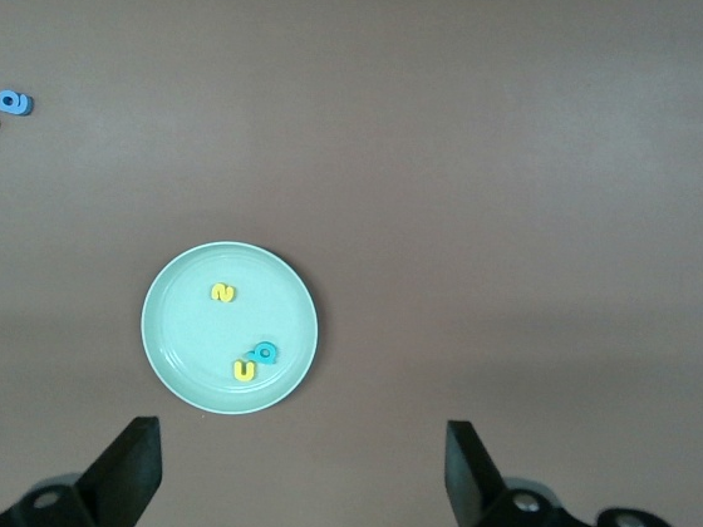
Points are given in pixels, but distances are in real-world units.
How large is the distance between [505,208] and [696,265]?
0.233m

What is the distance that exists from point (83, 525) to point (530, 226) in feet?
1.754

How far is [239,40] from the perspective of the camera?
526 mm

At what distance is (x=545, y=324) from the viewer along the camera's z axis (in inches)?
22.55

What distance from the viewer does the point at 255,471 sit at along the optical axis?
592mm

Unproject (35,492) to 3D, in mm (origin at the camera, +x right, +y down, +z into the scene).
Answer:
(-70, 51, 105)

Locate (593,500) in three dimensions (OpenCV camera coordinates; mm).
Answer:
(295, 289, 601)

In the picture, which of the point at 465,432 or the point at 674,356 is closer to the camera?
the point at 465,432

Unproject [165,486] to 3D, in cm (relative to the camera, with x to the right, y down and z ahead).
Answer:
(-23.0, 27.4, 59.4)

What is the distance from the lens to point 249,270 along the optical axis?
0.553m

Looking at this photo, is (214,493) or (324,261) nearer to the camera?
(324,261)

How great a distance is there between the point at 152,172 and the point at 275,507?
1.407ft

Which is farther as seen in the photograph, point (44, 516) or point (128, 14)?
point (128, 14)

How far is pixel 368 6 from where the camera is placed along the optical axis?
0.524 meters

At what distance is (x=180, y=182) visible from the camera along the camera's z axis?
54.5 centimetres

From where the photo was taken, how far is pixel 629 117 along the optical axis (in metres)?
0.544

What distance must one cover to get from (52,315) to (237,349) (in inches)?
8.86

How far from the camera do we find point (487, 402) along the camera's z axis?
1.915ft

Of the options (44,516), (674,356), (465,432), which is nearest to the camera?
(44,516)

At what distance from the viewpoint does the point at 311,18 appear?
1.721 feet

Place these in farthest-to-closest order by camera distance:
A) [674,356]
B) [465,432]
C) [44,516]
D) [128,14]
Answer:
[674,356] → [128,14] → [465,432] → [44,516]

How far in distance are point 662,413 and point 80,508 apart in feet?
2.162

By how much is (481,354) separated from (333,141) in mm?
301
